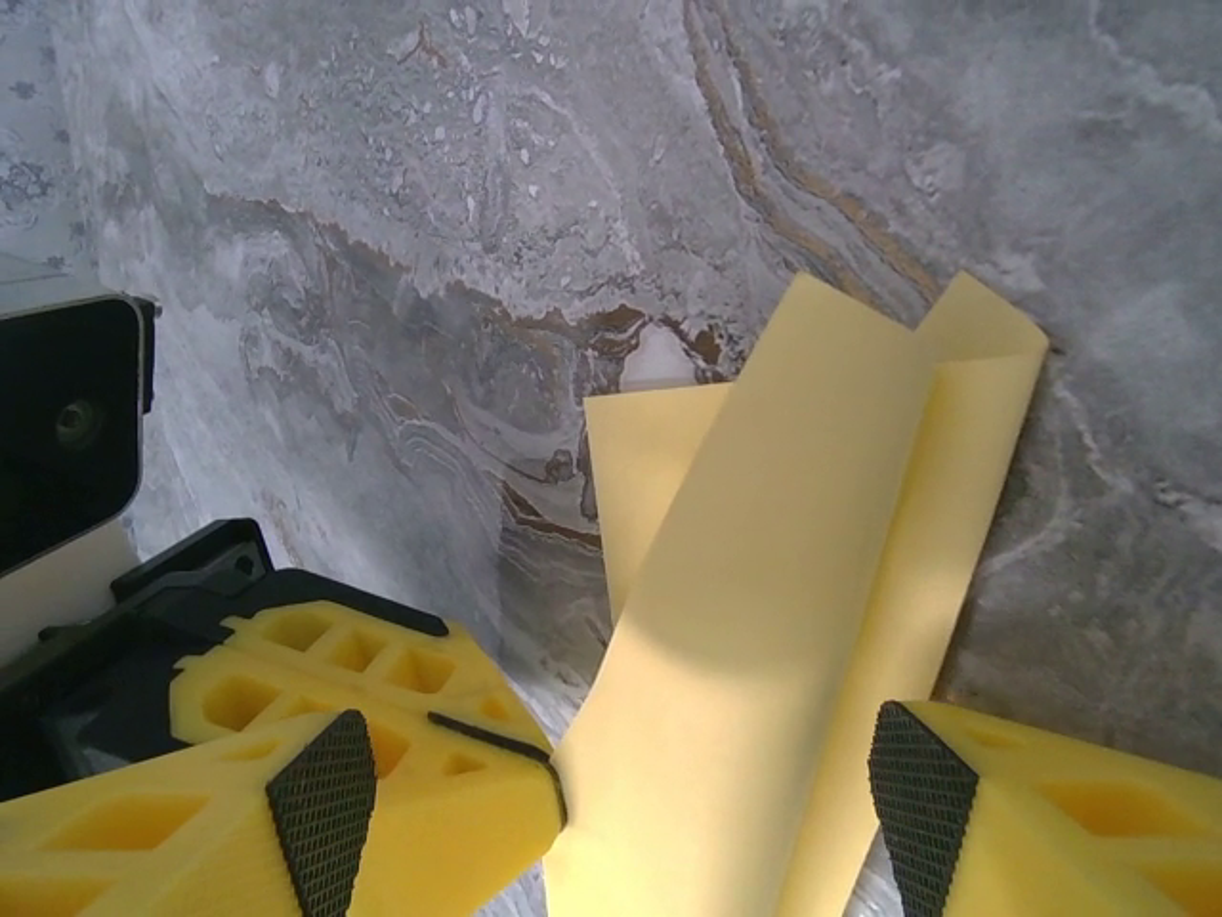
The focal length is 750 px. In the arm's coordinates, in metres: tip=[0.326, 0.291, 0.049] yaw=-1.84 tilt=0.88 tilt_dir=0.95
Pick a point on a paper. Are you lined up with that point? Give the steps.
Paper: at (802, 574)
Spot straight below the gripper: (711, 696)
Offset right in the image ≈ 0.010 m
Offset up in the image ≈ 0.018 m
Image right, in the arm's axes = (cos(yaw), sin(yaw)) = (cos(-1.84), sin(-1.84)) = (-0.266, -0.964)
Image up, in the arm's axes = (-sin(yaw), cos(yaw)) = (0.964, -0.266)
Move = offset right × image right + offset up × image up = 0.010 × (-0.266, -0.964) + 0.018 × (0.964, -0.266) = (0.015, -0.014) m
Target = tip + move = (0.326, 0.291) + (0.015, -0.014) = (0.341, 0.277) m
Length of the move = √(0.015² + (-0.014)²) = 0.021 m
Lined up (within 0.02 m)? 0.021 ≥ 0.02, so no
